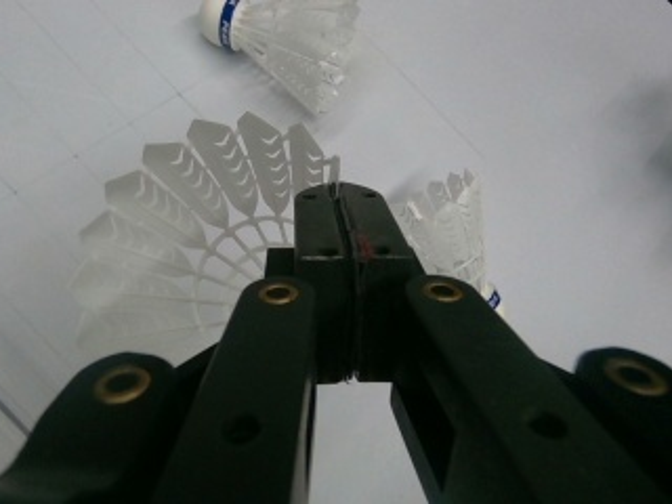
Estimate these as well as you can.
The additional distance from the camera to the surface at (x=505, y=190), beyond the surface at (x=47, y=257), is 9.7cm.
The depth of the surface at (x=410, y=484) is 20.7cm.
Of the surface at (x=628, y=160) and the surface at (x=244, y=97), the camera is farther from the surface at (x=628, y=160).
